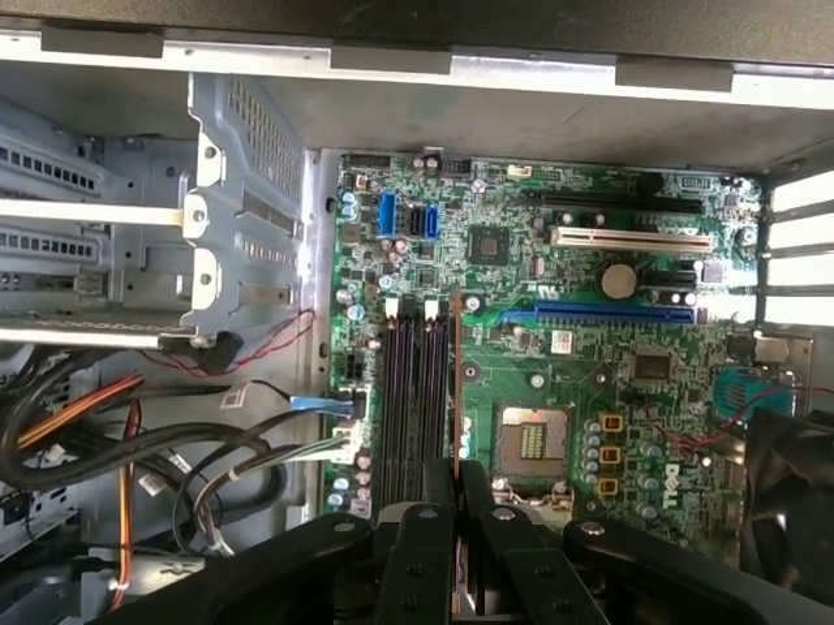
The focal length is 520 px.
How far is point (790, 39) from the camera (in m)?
0.134
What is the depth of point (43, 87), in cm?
21.4
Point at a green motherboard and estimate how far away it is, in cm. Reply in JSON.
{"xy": [601, 280], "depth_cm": 29.2}
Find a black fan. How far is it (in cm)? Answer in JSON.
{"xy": [789, 458], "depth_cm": 22.5}
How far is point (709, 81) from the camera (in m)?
0.139
